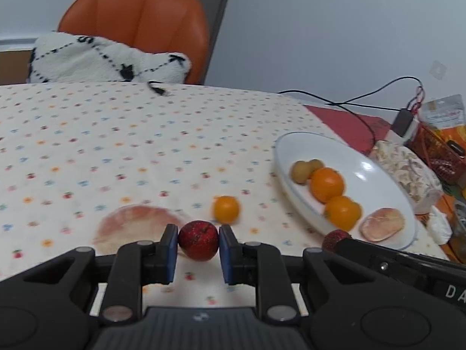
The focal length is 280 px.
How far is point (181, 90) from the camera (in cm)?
48.3
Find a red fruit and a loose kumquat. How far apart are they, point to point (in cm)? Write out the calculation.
Red fruit: pixel (198, 239), depth ≈ 13.9 cm
Loose kumquat: pixel (226, 209), depth ≈ 24.4 cm
Difference across the image ≈ 2.4 cm
Depth difference = 24.4 - 13.9 = 10.5 cm
Straight-line distance = √(difference across the image² + depth difference²) = √(2.4² + 10.5²) = 10.8 cm
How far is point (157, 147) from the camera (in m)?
0.33
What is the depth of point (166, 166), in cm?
30.0
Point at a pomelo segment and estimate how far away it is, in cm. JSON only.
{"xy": [382, 225], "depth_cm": 26.6}
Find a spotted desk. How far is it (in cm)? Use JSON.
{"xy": [14, 147], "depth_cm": 25.7}
